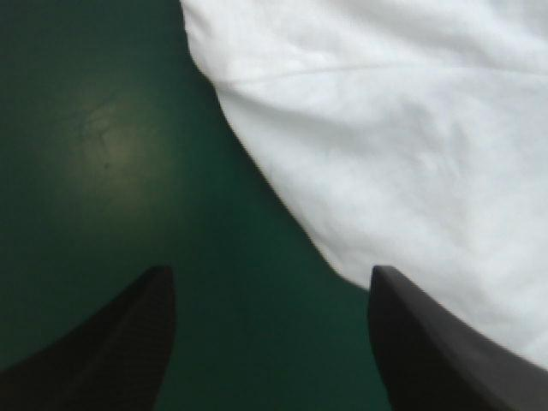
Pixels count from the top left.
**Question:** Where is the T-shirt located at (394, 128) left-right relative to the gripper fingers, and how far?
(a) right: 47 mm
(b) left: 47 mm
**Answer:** a

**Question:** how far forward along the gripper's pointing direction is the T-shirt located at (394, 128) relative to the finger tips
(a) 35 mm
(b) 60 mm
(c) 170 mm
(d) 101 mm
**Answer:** b

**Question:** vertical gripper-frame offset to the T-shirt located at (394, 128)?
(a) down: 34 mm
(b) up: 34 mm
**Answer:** b

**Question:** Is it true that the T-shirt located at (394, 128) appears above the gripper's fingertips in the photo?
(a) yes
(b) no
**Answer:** a

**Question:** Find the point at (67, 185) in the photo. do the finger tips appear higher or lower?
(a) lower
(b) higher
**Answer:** a

